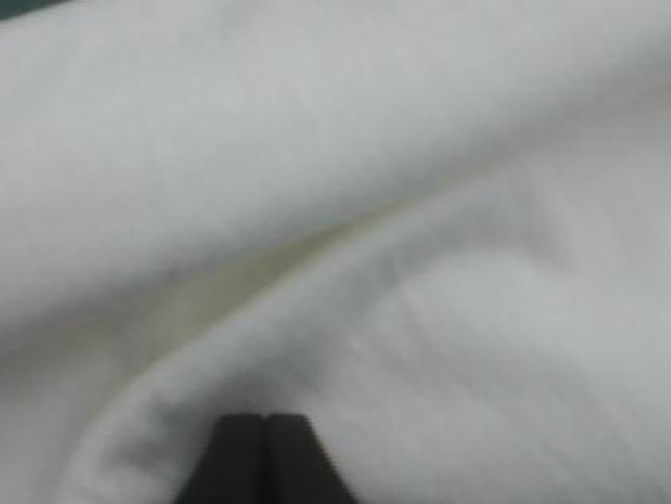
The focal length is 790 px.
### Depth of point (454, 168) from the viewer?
12.5 cm.

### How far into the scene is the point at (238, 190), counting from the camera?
11.2 cm.

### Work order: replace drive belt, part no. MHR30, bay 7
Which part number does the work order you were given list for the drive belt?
The part number for the drive belt is MHR30.

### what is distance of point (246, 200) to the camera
11.2 cm.

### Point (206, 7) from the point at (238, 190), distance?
3.0 cm.

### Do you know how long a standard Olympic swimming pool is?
An Olympic swimming pool is 50 metres long.

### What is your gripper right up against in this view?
Rumpled white fabric

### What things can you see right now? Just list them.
White fabric, dark gripper tips

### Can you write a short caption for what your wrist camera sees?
Soft folds of white cloth fill the view, with the dark tip of the gripper at the bottom edge.

